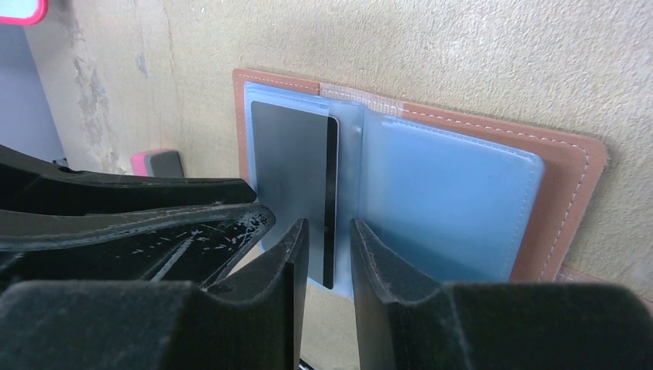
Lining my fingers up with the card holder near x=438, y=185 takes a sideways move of 3.7 cm right.
